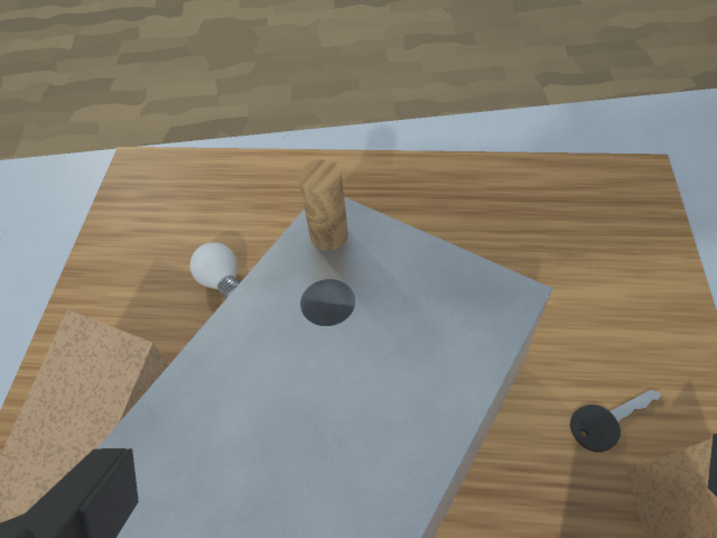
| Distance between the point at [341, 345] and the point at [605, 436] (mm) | 146 millimetres |
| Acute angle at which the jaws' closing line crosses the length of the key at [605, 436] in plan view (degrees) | 15 deg |
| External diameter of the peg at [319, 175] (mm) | 18 millimetres |
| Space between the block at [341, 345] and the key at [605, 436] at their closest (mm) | 33 millimetres |
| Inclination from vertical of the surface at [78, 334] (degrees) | 69 deg |
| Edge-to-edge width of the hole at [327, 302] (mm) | 24 millimetres |
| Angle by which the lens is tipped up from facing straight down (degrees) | 35 deg |
